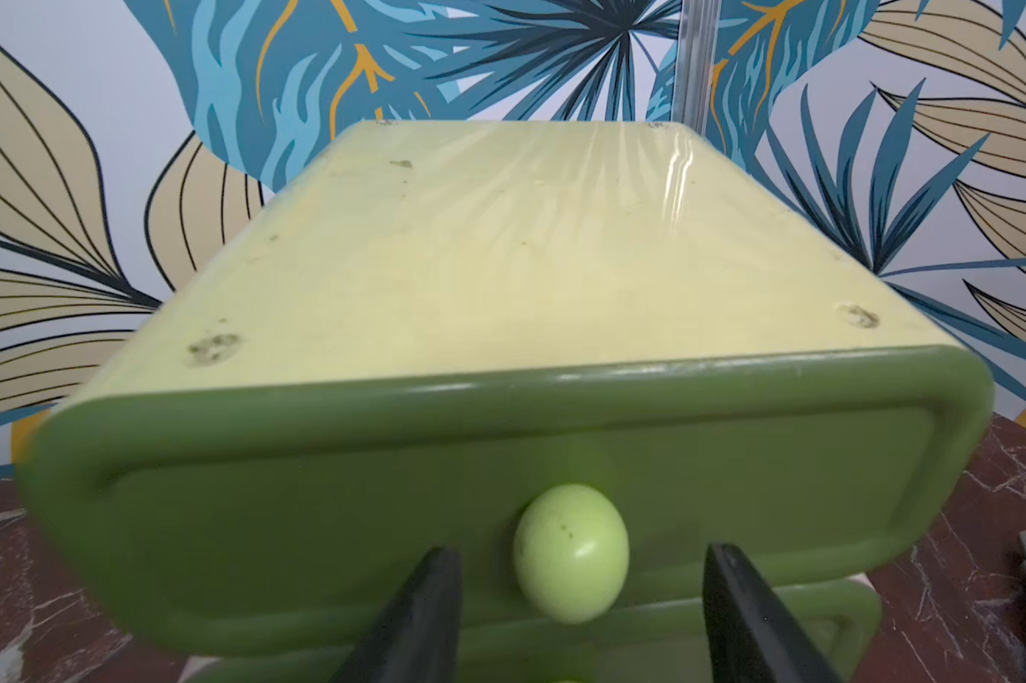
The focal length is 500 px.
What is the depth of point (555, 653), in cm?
12.9
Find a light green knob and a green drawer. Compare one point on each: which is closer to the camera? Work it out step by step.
Light green knob: at (568, 542), depth ≈ 9.5 cm
Green drawer: at (637, 653), depth ≈ 13.4 cm
Compare the depths: 9.5 < 13.4
Closer: light green knob
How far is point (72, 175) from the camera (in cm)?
32.9
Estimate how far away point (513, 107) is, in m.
0.520
